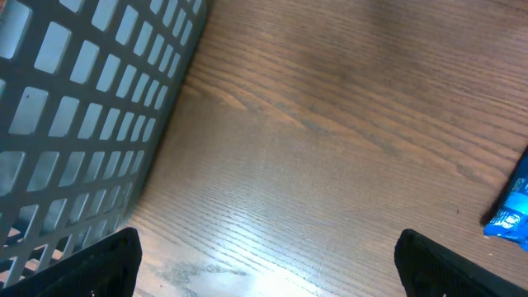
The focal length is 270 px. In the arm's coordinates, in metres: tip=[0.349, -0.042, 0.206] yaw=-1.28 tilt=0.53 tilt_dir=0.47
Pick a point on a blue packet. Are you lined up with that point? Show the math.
Blue packet: pixel (506, 226)
Where the gripper would land: (283, 190)
Error right in the picture ≈ 0.225 m
Error up in the picture ≈ -0.031 m
Picture right, in the arm's axes = (cos(yaw), sin(yaw)) = (cos(-1.28), sin(-1.28)) = (0.287, -0.958)
Picture up, in the arm's axes = (-sin(yaw), cos(yaw)) = (0.958, 0.287)
Move = error right × picture right + error up × picture up = 0.225 × (0.287, -0.958) + (-0.031) × (0.958, 0.287) = (0.035, -0.224) m
Target = tip + move = (0.349, -0.042) + (0.035, -0.224) = (0.384, -0.266) m
Distance to move = √(0.035² + (-0.224)²) = 0.227 m
Lined up (within 0.02 m)? 0.227 ≥ 0.02, so no
